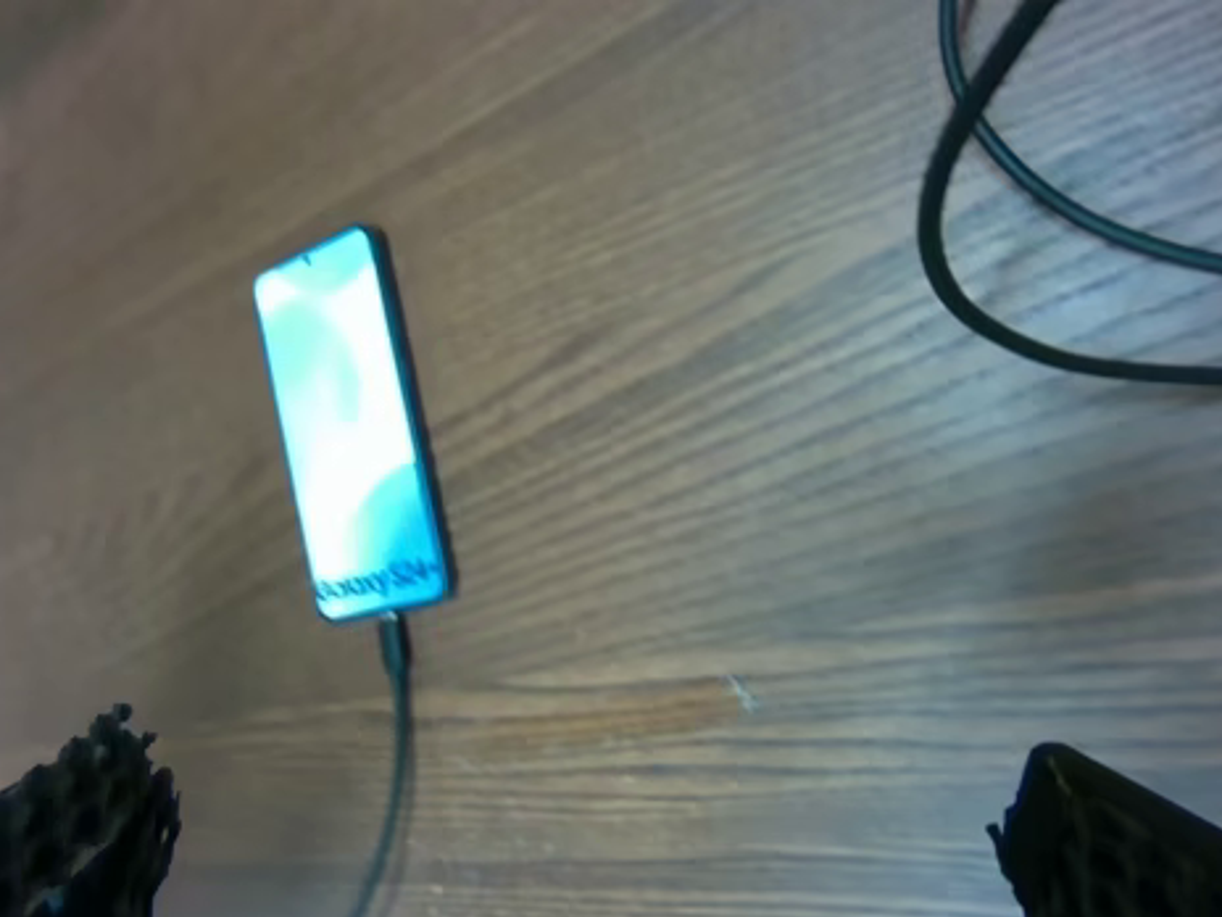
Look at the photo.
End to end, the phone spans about 15.6 cm.
